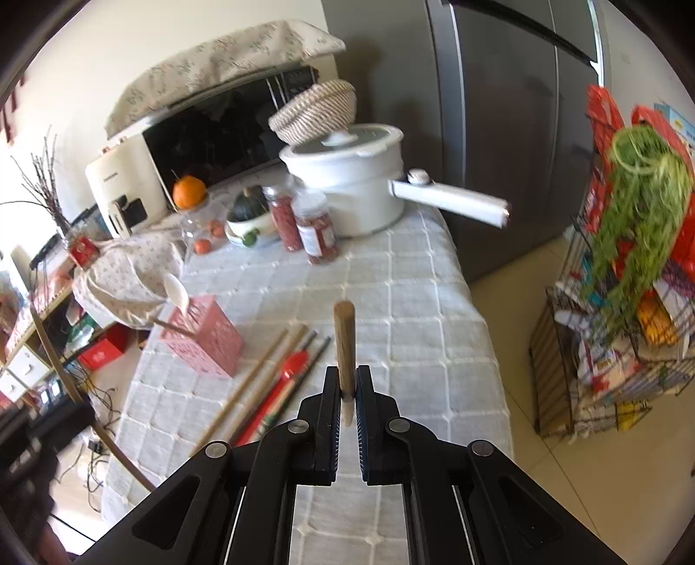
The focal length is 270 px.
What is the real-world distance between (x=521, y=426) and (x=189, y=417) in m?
0.662

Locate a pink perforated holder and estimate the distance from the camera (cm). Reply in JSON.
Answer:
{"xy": [202, 341], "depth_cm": 29.4}

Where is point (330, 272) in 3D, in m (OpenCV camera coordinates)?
(-0.033, -0.057, 0.460)

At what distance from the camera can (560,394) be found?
0.355 metres

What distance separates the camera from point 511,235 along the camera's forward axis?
0.697m

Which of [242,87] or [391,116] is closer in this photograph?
[242,87]

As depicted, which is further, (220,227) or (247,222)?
(220,227)

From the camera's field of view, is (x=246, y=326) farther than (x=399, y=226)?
No

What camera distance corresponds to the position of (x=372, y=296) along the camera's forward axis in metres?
0.408

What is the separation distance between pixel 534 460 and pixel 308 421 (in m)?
0.629

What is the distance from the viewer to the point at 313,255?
0.464 m

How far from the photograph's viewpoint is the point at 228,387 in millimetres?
340

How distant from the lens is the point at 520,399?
0.522 metres

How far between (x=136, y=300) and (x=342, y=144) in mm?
749

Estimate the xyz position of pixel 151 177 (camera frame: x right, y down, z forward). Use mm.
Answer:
(-565, -365, 543)

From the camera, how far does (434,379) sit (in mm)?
300

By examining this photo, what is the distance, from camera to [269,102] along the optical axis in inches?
19.26

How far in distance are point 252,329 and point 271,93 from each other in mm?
543
